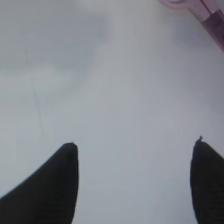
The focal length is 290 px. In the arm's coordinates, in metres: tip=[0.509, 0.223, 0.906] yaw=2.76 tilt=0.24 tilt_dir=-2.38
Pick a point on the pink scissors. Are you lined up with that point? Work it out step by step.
Pink scissors: pixel (206, 10)
Spot straight below the gripper: (117, 99)
Gap right in the picture ≈ 0.075 m
Gap up in the picture ≈ 0.076 m
Picture right, in the arm's axes = (cos(yaw), sin(yaw)) = (cos(2.76), sin(2.76)) = (-0.928, 0.372)
Picture up, in the arm's axes = (-sin(yaw), cos(yaw)) = (-0.372, -0.928)
Move = gap right × picture right + gap up × picture up = 0.075 × (-0.928, 0.372) + 0.076 × (-0.372, -0.928) = (-0.098, -0.043) m
Target = tip + move = (0.509, 0.223) + (-0.098, -0.043) = (0.411, 0.180) m
Distance to move = √((-0.098)² + (-0.043)²) = 0.107 m
Lined up (within 0.02 m)? 0.107 ≥ 0.02, so no
